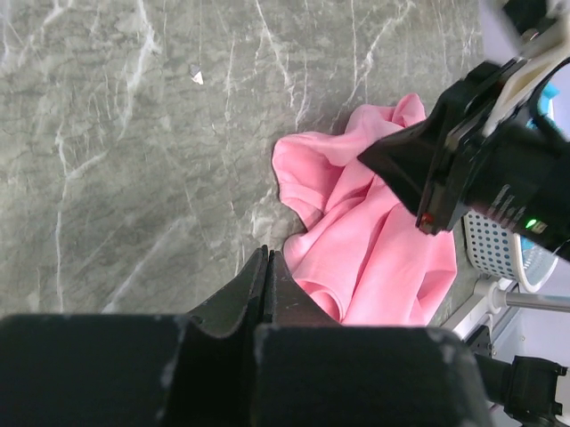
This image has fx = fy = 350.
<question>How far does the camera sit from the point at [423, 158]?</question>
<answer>237 millimeters.</answer>
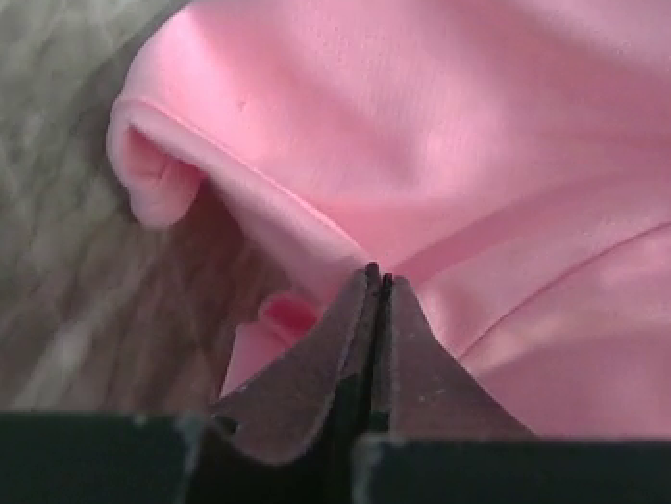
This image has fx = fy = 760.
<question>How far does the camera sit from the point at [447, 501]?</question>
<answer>32 millimeters.</answer>
